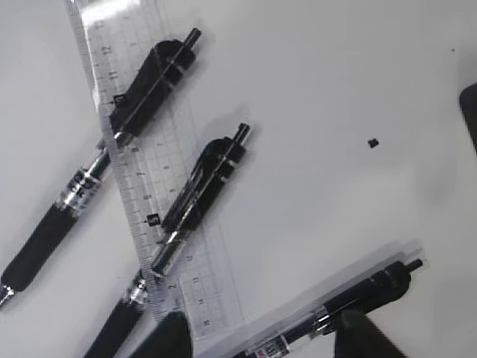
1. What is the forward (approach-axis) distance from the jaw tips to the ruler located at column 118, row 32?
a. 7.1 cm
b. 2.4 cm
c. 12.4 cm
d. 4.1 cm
c.
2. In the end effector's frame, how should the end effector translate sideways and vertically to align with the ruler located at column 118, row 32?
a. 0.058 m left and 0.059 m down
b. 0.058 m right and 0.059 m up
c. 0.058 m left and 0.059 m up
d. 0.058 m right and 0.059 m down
c.
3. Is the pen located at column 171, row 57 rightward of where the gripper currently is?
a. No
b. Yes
a.
